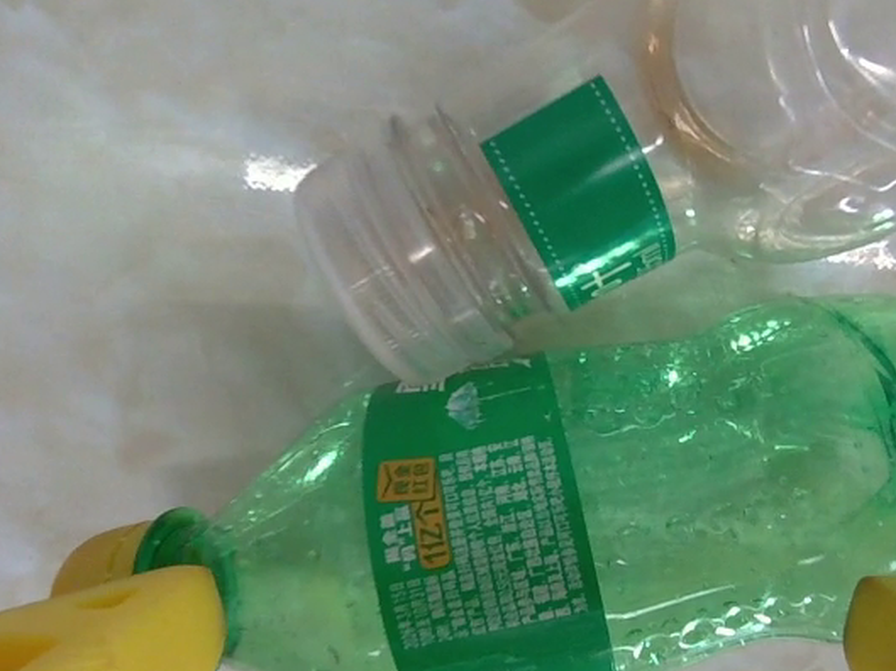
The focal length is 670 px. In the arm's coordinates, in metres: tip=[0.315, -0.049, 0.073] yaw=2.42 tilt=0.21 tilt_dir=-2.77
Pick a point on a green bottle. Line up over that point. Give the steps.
Green bottle: at (676, 493)
Going straight down, the gripper lands at: (534, 606)
Error right in the image ≈ 0.021 m
Error up in the image ≈ 0.014 m
Image right, in the arm's axes = (cos(yaw), sin(yaw)) = (cos(2.42), sin(2.42)) = (-0.751, 0.661)
Image up, in the arm's axes = (-sin(yaw), cos(yaw)) = (-0.661, -0.751)
Move = error right × image right + error up × image up = 0.021 × (-0.751, 0.661) + 0.014 × (-0.661, -0.751) = (-0.025, 0.003) m
Goal = tip + move = (0.315, -0.049) + (-0.025, 0.003) = (0.290, -0.046) m
Distance to move = √((-0.025)² + 0.003²) = 0.025 m
Lined up before moving (within 0.02 m)? 0.025 ≥ 0.02, so no
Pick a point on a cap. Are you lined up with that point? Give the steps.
Cap: at (105, 551)
Going straight down, the gripper lands at: (534, 606)
Error right in the image ≈ -0.074 m
Error up in the image ≈ -0.007 m, after correcting for the viewing angle (in raw pixels, the point is above the landing spot)
Image right, in the arm's axes = (cos(yaw), sin(yaw)) = (cos(2.42), sin(2.42)) = (-0.751, 0.661)
Image up, in the arm's axes = (-sin(yaw), cos(yaw)) = (-0.661, -0.751)
Move = error right × image right + error up × image up = -0.074 × (-0.751, 0.661) + (-0.007) × (-0.661, -0.751) = (0.060, -0.044) m
Goal = tip + move = (0.315, -0.049) + (0.060, -0.044) = (0.375, -0.093) m
Distance to move = √(0.060² + (-0.044)²) = 0.074 m
Lined up (within 0.02 m)? 0.074 ≥ 0.02, so no
